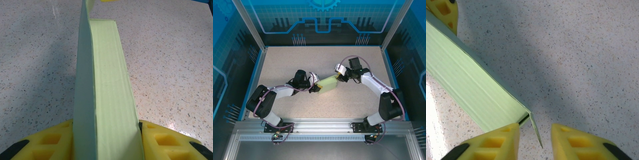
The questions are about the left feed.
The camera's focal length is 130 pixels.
true distance pixel (44, 53) to the box at pixel (106, 93) (cm):
21.9
pixel (64, 12) or the box at pixel (106, 93) nearer camera:
box at pixel (106, 93)
pixel (122, 14) camera range (cm):
37.1
distance from camera to pixel (162, 140) (cm):
6.7
nearer item, pixel (85, 70) vs pixel (49, 78):
pixel (85, 70)
depth reading for pixel (44, 53) (cm):
25.7
pixel (133, 153) distance to camera (cm):
6.5
